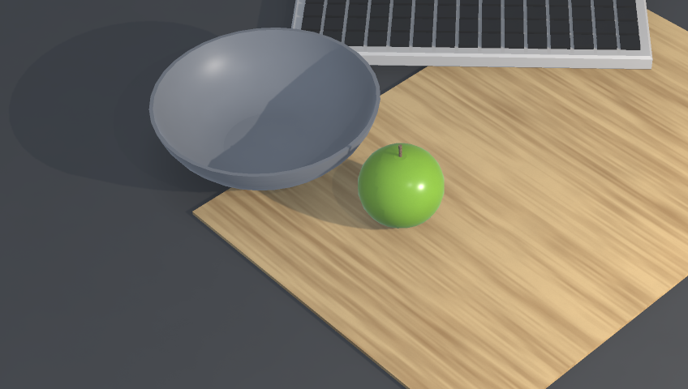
1. Distance of the bowl located at (x=264, y=107) from the lens?
122.5 cm
2. Find the distance between pixel (x=283, y=244) and the camera.
111.8 cm
3. Is distance camera to pixel (x=661, y=79) smaller than 220 cm? Answer yes or no.
Yes
4. I want to know how far pixel (x=499, y=246) is from the camera.
110.7 cm
5. How far away from the viewer does pixel (x=500, y=248) sit?
110.6 cm
6. i need the depth for pixel (x=548, y=173)
116.3 cm
7. What depth does the camera see pixel (x=246, y=146) at?
119.3 cm
